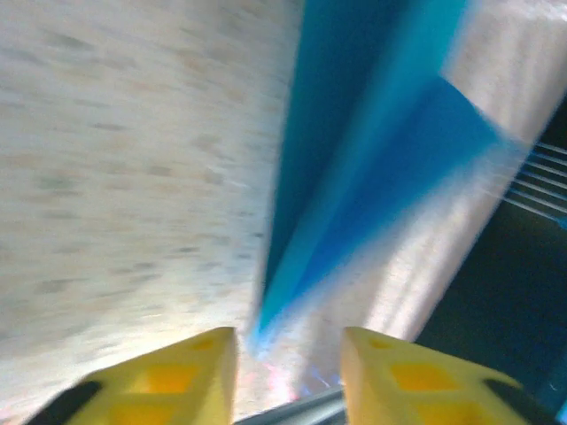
If you stretched a string from pixel <77, 269> straight to pixel <70, 188>, how long would it be? Use cm. Leave out the unit.
2.1
Which lies at a shorter distance from the camera: pixel <75, 248> or pixel <477, 69>?
pixel <75, 248>
Is the separation between pixel <120, 59> and the camera under 4cm?
No.
From the camera's point of view, is pixel <70, 188> more than 3cm away?
Yes.
Can you estimate how far pixel <218, 353> is from pixel <75, 248>? Use cm. Leave out the unit.
4.0
